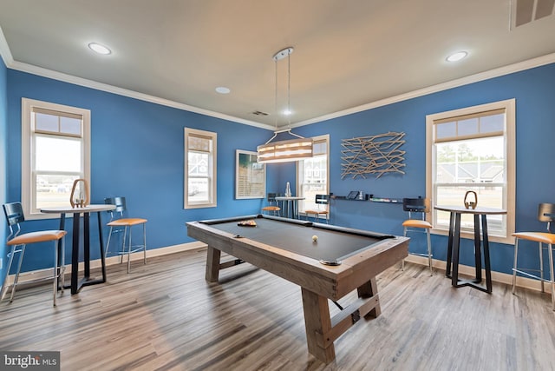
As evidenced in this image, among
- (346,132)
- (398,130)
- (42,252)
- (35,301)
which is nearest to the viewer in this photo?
(35,301)

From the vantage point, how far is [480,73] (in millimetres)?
3088

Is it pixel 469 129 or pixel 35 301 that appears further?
pixel 469 129

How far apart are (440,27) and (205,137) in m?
4.00

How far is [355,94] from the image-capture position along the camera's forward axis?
12.5 ft

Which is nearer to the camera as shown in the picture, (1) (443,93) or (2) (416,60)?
(2) (416,60)

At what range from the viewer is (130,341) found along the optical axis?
1846mm

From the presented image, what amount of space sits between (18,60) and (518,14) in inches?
207

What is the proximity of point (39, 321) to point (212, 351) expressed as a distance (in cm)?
172

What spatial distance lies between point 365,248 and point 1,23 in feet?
12.9

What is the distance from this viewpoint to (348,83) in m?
3.41

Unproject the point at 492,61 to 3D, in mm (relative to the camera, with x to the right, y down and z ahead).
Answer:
(2641, -1520, 2783)

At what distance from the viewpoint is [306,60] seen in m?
2.75

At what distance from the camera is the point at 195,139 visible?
4562mm

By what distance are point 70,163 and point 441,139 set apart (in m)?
5.52

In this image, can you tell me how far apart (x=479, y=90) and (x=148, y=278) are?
521 cm

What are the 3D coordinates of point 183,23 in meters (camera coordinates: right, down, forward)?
(-0.88, -1.52, 2.13)

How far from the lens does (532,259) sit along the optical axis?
2.80 meters

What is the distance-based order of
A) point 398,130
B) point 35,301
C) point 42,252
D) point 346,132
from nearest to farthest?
point 35,301 < point 42,252 < point 398,130 < point 346,132

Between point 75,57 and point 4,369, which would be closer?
point 4,369

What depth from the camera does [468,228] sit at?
3.37 m

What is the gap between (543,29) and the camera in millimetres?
2217

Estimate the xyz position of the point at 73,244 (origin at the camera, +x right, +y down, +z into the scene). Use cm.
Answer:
(-235, 68, 261)
